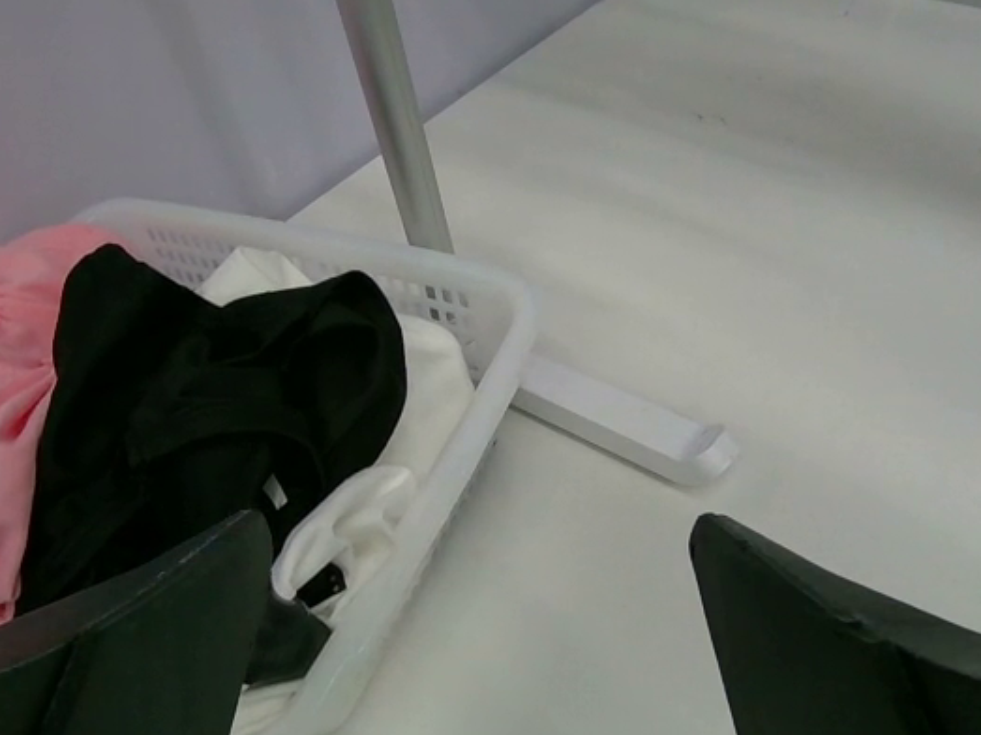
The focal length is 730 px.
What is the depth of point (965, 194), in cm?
47.6
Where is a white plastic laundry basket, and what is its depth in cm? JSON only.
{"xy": [469, 299], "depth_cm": 37.7}
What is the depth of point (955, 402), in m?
0.391
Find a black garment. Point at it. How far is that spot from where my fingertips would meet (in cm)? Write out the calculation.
Where the fingertips would meet: pixel (486, 537), depth ≈ 14.9 cm
Black garment: pixel (186, 398), depth ≈ 27.4 cm
Ahead = object depth − fingertip depth = 27.4 − 14.9 = 12.5 cm
Right of the fingertips ≈ -11.4 cm
Down from the fingertips ≈ -3.6 cm
Total distance = √(ahead² + right² + down²) = √(12.5² + (-11.4)² + (-3.6)²) = 17.3 cm
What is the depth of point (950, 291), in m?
0.434
